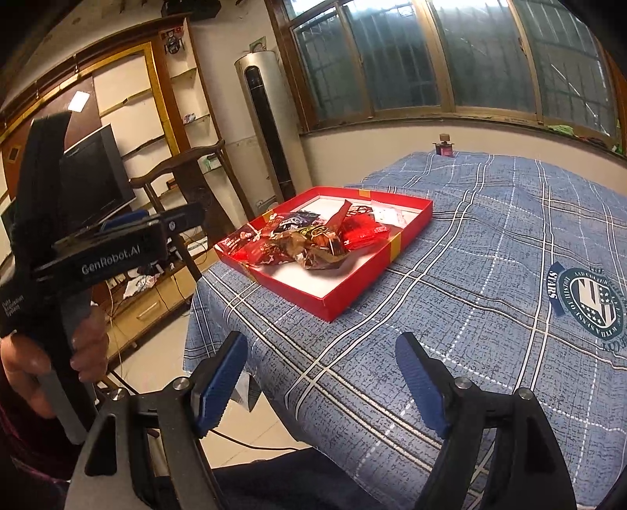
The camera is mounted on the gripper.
closest to cam between the table at (470, 255) and the surface at (304, 130)? Tell me briefly. Answer: That would be the table at (470, 255).
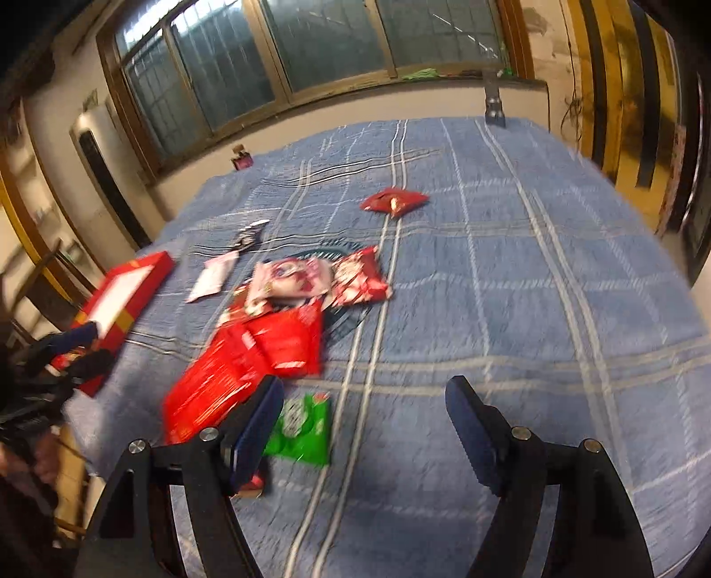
closest to cam between the green packet at (302, 427) and the surface at (241, 460)? Tell me briefly. Answer: That would be the surface at (241, 460).
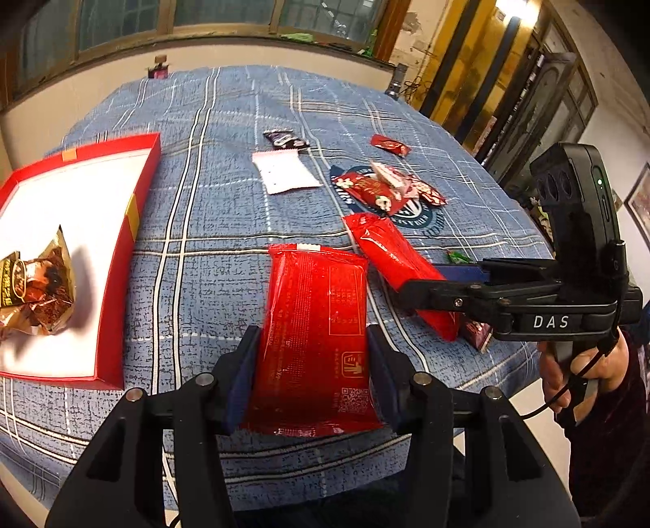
closest to cam between the flat red snack packet at (317, 325) and the surface at (500, 174)? Tell me briefly. Answer: That would be the flat red snack packet at (317, 325).
